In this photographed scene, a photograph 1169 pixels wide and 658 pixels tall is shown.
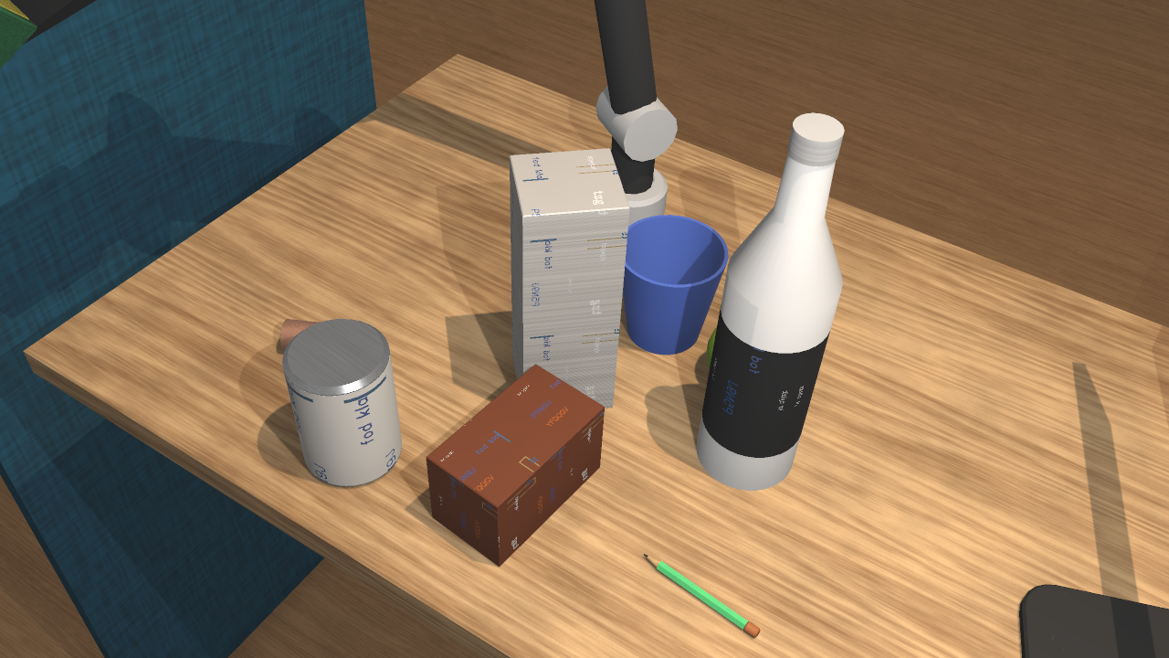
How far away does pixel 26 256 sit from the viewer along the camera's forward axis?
1.02 metres

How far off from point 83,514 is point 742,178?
0.85m

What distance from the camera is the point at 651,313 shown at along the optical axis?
0.86m

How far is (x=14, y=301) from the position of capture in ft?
3.39

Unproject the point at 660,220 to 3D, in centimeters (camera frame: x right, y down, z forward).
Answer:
(6.4, -9.1, 89.3)

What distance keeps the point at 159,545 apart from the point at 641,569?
34.40 inches

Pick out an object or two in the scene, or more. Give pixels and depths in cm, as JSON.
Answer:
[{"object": "pencil", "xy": [705, 597], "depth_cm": 73.0}, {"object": "bottle", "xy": [774, 322], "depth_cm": 68.1}]

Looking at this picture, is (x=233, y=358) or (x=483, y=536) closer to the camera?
(x=483, y=536)

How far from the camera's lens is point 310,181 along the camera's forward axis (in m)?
1.06

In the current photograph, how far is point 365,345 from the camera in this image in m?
0.74

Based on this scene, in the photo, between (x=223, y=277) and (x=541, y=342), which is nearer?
(x=541, y=342)

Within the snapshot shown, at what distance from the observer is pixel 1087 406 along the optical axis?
87.9cm

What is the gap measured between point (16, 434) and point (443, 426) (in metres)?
0.55

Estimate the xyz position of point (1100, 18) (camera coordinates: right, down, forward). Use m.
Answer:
(1.570, -0.943, 3.221)

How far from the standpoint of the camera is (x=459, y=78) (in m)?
1.20

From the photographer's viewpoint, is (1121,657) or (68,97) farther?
(68,97)

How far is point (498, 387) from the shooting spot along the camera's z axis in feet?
2.85

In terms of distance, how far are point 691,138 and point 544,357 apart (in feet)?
6.47
